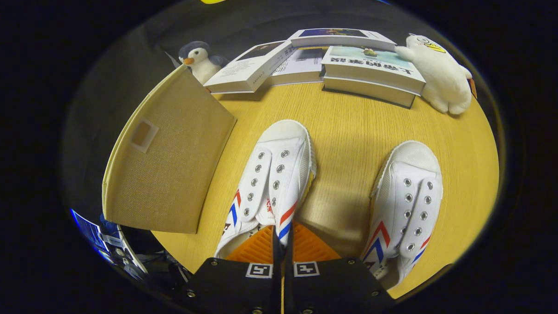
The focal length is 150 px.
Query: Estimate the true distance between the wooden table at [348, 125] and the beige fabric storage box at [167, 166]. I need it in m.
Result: Roughly 0.26 m in a straight line.
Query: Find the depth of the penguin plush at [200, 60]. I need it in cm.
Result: 30 cm from the camera.
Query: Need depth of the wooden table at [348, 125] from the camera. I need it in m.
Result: Close to 0.21 m.
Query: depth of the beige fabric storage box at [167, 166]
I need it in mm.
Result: Depth: 161 mm.
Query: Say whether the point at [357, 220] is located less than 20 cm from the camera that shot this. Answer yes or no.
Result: Yes
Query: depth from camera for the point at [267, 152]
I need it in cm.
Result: The depth is 16 cm.
